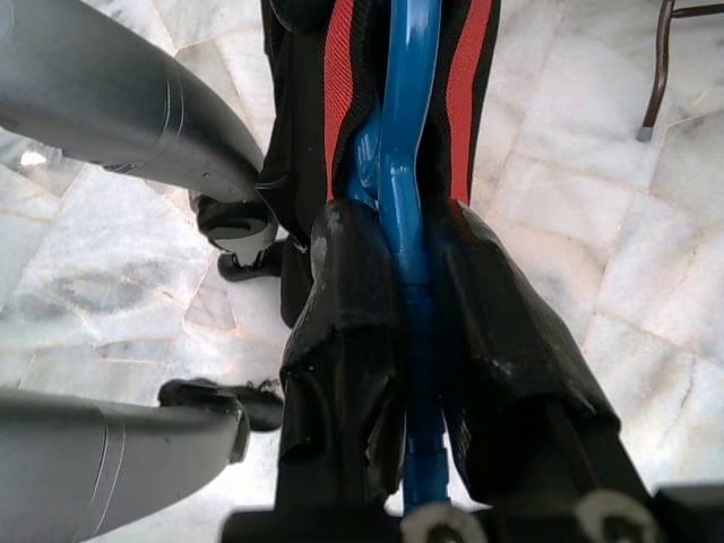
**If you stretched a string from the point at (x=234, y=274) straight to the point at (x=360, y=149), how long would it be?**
Looks like 772 millimeters.

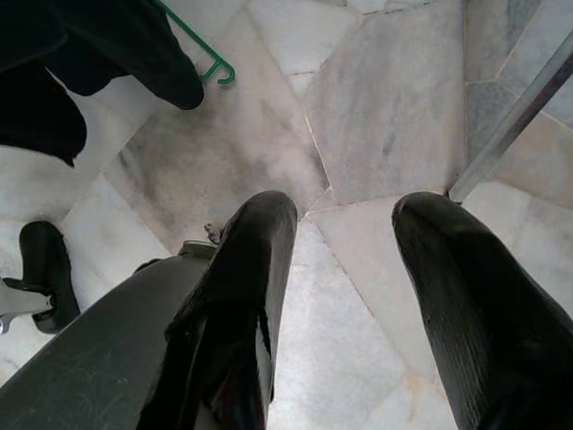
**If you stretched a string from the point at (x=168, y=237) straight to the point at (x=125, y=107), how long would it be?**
Looks like 234 millimeters.

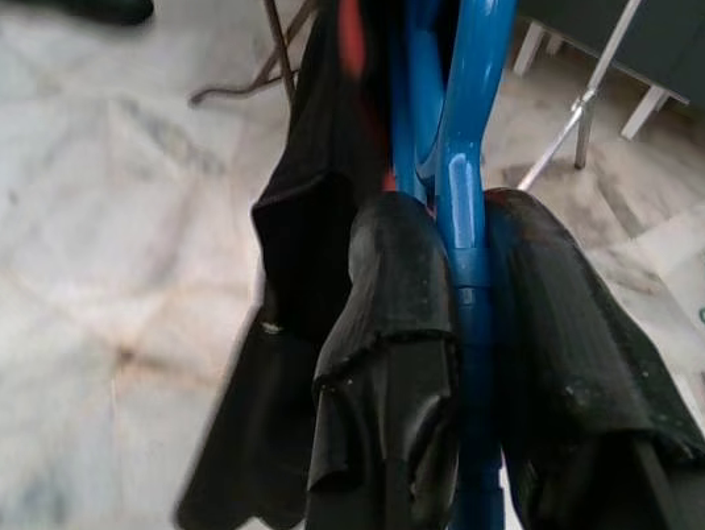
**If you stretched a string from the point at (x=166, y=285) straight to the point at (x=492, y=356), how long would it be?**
Looks like 1005 millimeters.

